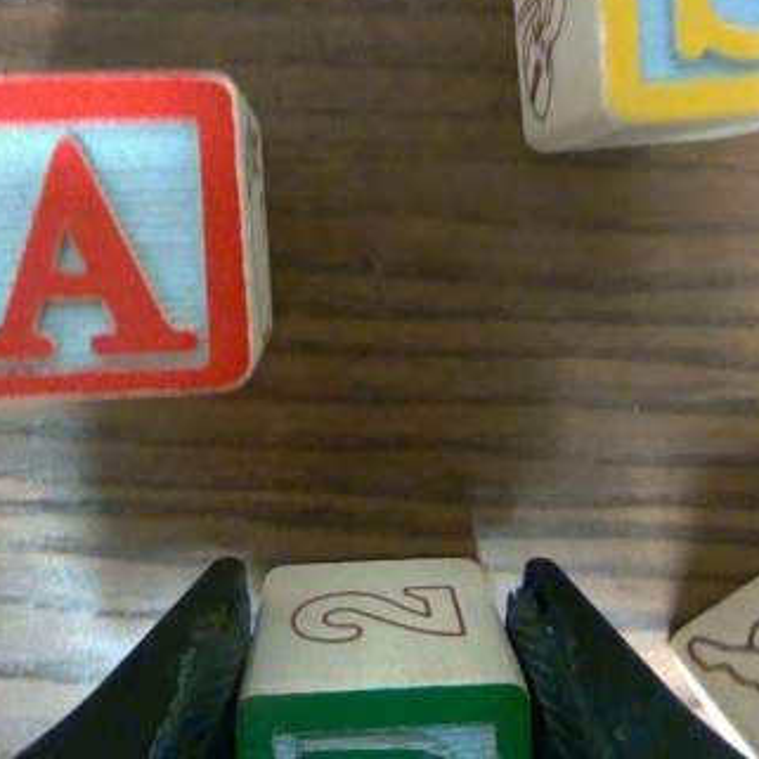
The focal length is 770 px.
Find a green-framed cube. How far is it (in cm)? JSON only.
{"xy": [379, 641], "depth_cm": 8.1}
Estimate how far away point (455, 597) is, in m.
0.091
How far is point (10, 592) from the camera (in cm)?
10.4
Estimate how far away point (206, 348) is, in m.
0.071
